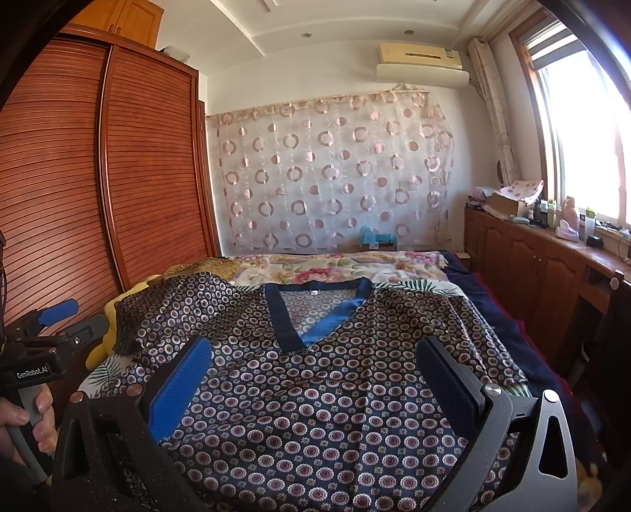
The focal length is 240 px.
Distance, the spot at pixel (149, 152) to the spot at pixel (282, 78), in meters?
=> Approximately 1.630 meters.
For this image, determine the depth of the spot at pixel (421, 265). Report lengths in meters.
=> Approximately 1.284 meters.
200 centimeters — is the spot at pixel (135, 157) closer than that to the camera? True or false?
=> True.
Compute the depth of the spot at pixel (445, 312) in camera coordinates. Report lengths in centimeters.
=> Approximately 37.5 centimeters.
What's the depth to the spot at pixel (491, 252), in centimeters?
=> Approximately 152.3 centimeters.
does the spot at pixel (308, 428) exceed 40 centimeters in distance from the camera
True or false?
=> False.
